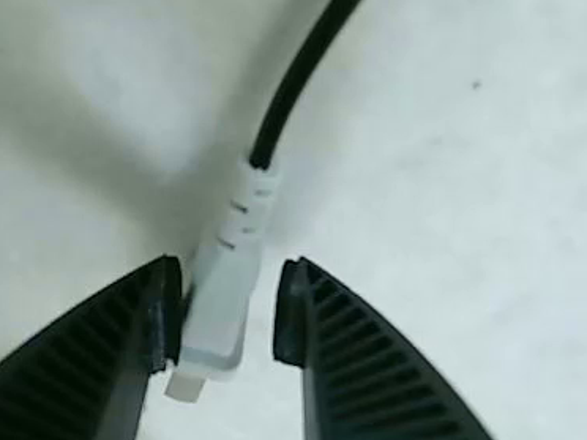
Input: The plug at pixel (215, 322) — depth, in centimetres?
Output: 12.5 centimetres
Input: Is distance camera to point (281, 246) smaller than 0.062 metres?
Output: Nope
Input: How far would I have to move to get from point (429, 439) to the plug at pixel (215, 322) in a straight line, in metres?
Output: 0.047 metres
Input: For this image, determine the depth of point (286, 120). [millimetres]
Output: 106 millimetres
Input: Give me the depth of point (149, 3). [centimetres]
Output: 9.6 centimetres
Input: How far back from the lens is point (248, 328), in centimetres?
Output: 15.1 centimetres
